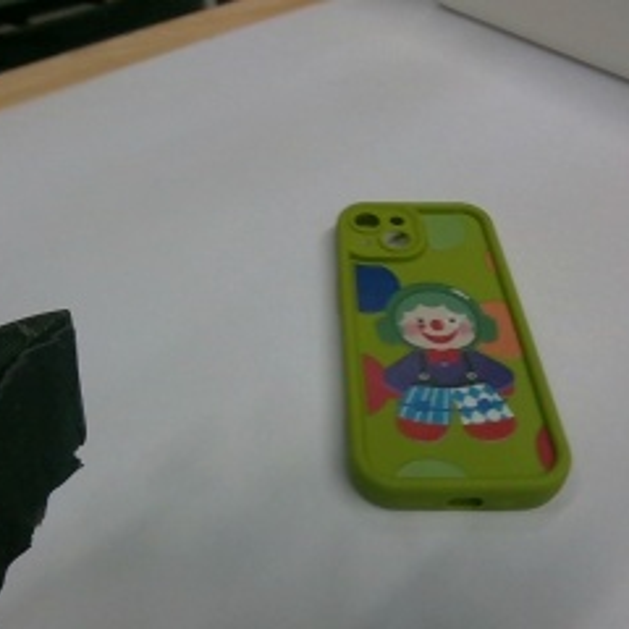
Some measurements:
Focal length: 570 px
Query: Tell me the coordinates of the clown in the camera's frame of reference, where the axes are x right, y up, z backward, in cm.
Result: 5.2, -2.4, -21.2
